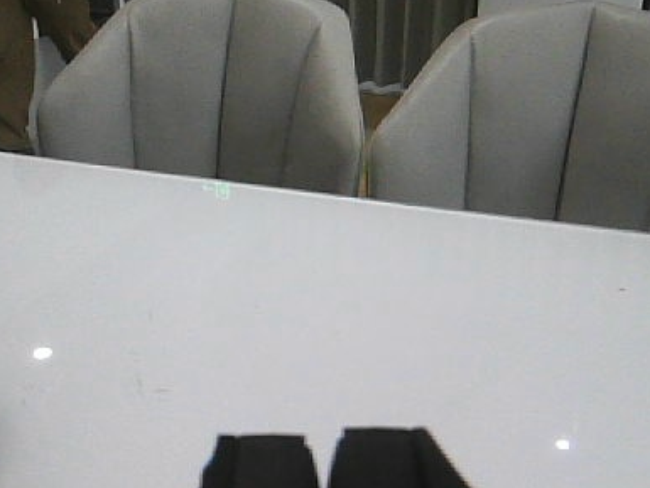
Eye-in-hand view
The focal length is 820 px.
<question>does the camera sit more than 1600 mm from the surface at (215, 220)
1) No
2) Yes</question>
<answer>1</answer>
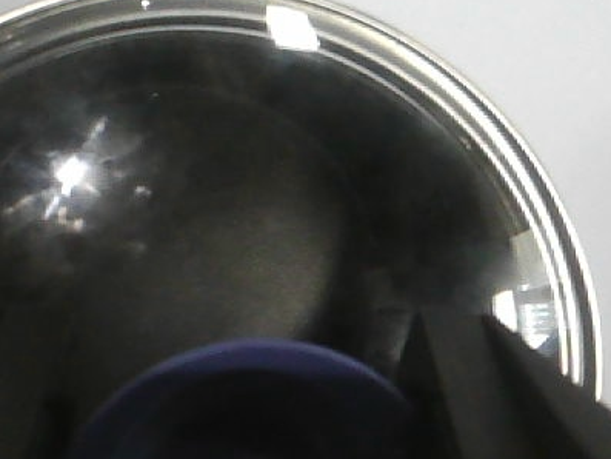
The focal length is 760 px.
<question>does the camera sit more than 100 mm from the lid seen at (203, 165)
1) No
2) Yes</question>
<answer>2</answer>
